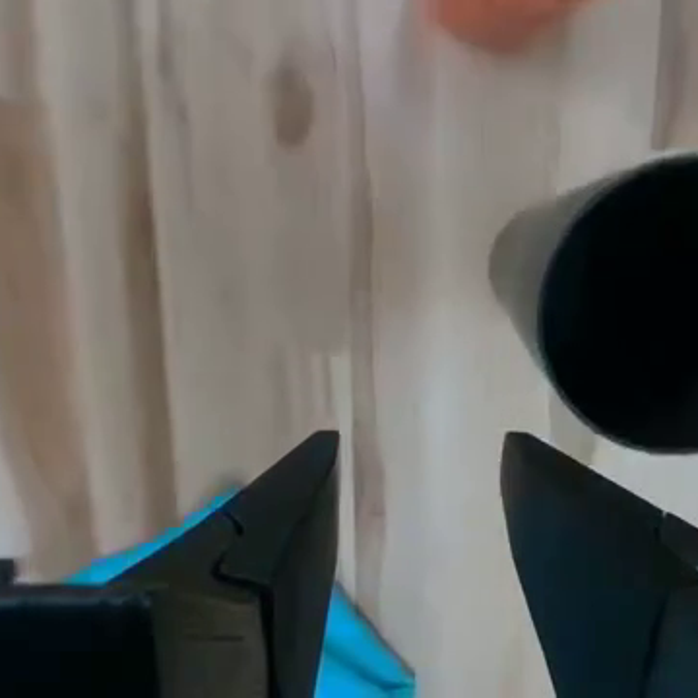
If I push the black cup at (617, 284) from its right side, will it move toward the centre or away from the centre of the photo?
toward the centre
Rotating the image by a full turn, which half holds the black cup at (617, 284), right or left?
right
